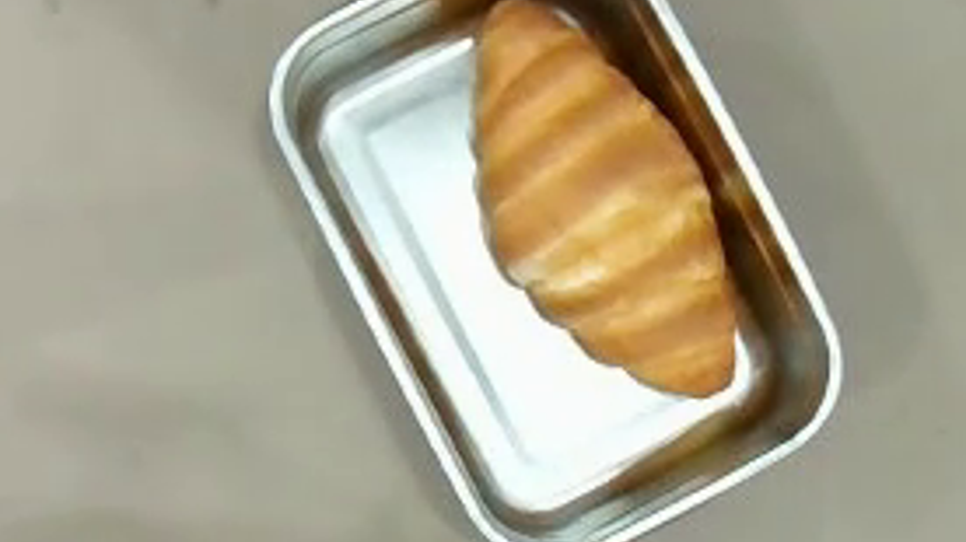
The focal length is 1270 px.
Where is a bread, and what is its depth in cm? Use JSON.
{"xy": [589, 183], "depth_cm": 39.1}
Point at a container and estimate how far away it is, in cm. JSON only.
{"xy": [568, 456], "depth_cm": 42.7}
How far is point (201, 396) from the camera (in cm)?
43.1
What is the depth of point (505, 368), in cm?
43.0
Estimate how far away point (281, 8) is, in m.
0.441
